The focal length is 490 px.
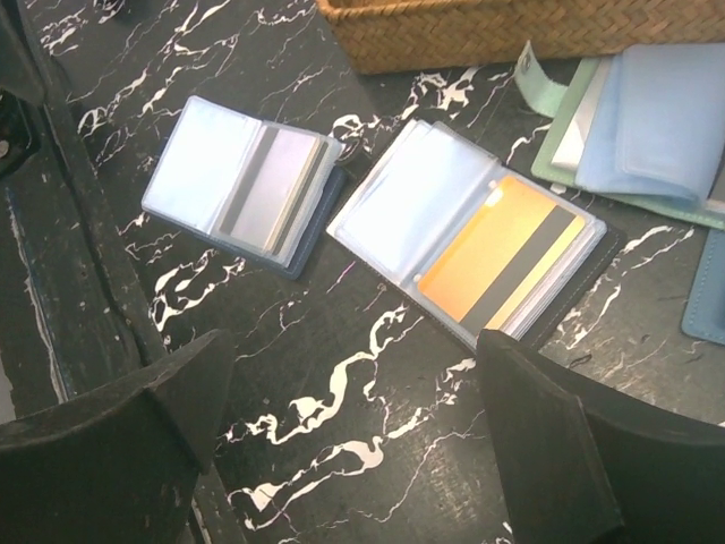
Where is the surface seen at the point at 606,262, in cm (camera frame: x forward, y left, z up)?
(26.6, -13.3, 0.5)

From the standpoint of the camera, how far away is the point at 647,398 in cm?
24.7

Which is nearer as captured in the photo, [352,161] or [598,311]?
[598,311]

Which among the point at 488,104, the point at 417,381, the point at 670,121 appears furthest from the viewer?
the point at 488,104

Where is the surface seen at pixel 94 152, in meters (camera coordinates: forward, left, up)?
(0.449, 0.247, 0.110)

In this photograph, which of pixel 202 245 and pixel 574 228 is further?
pixel 202 245

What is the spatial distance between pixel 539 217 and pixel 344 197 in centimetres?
12.9

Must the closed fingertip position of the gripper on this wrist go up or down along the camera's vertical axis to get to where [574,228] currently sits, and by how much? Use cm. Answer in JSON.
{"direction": "up", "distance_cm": 4.4}

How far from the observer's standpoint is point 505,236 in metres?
0.279

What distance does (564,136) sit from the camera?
28.6 centimetres

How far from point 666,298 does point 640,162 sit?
7.3cm

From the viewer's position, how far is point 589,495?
0.251 ft

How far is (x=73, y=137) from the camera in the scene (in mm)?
466

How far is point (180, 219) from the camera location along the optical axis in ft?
1.209

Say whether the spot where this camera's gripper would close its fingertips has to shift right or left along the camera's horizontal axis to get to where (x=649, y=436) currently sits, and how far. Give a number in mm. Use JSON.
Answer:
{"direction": "right", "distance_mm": 41}

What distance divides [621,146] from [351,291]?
173 millimetres

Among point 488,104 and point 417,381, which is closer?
point 417,381

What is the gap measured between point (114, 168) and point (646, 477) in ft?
1.533

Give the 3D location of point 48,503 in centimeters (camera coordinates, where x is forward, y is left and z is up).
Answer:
(6.1, 4.0, -2.9)

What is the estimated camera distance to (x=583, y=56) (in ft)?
0.946

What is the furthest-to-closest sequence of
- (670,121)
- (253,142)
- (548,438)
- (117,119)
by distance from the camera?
(117,119) → (253,142) → (670,121) → (548,438)

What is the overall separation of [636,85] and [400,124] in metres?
0.142

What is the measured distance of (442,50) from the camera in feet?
1.008

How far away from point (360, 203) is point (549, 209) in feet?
0.383

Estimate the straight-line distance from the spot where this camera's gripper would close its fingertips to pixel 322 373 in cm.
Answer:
17.3

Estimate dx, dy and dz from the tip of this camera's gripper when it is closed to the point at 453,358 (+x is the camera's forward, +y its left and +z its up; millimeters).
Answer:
(138, -56, -30)

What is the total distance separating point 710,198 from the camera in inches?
9.63
